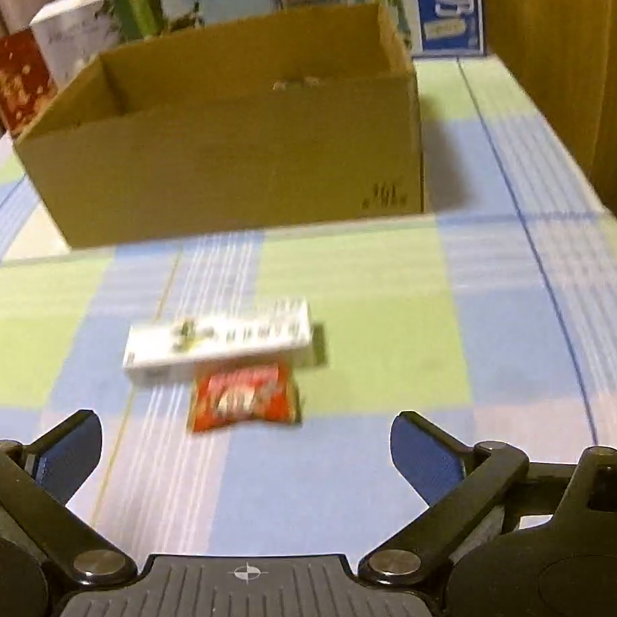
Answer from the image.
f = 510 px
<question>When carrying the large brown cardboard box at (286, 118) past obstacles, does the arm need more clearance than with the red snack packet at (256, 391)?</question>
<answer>yes</answer>
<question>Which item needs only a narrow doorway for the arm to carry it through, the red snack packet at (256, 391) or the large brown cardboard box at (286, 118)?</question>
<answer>the red snack packet</answer>
